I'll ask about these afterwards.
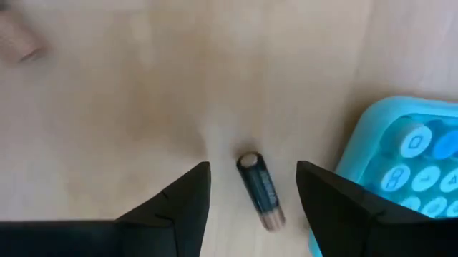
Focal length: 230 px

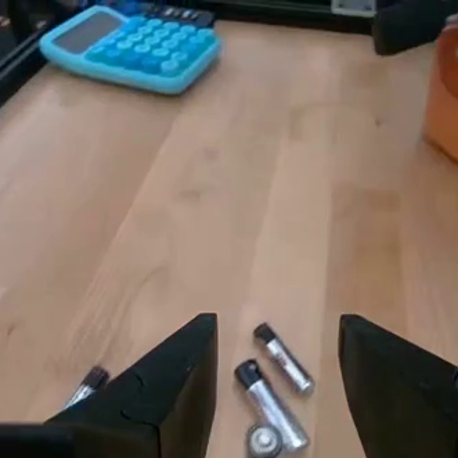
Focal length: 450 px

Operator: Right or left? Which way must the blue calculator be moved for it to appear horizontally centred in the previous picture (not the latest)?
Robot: left
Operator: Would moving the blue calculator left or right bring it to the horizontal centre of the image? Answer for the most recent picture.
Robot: right
